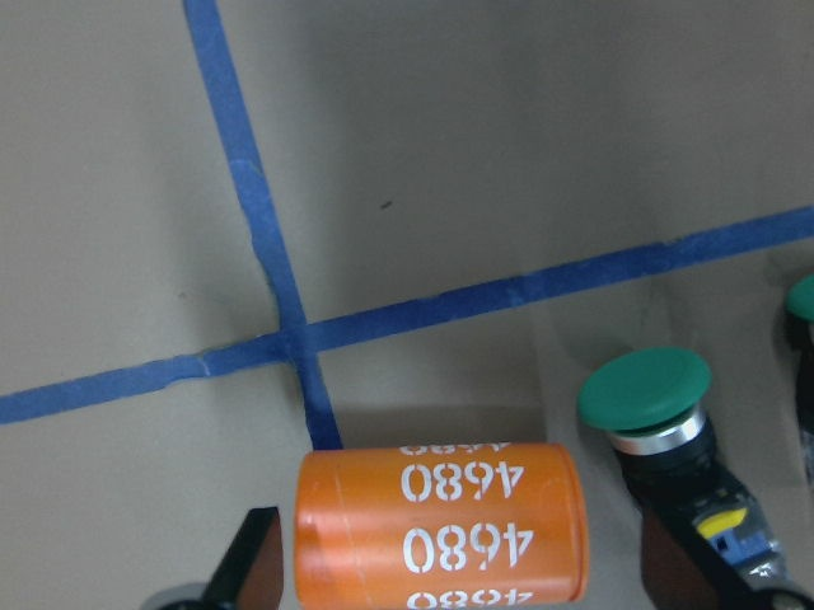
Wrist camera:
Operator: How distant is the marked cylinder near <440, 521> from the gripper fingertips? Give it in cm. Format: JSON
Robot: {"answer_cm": 0.4}
